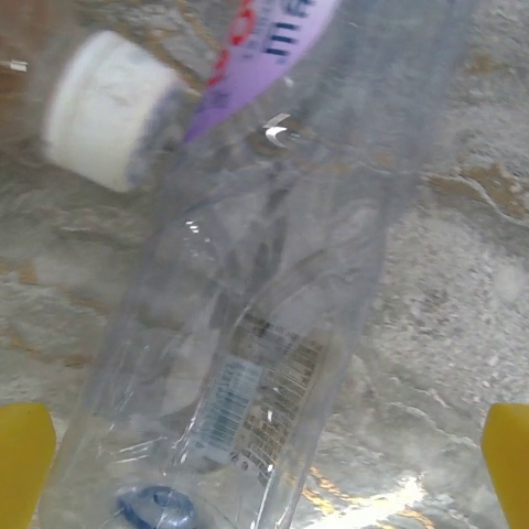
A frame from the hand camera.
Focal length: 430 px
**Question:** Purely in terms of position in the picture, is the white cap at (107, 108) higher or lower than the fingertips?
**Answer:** Higher

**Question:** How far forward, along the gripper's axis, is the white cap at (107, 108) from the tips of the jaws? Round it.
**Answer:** Roughly 2 cm

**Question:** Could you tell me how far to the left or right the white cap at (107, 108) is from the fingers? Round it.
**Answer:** Left by 3 cm

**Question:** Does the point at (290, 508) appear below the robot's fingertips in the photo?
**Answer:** Yes

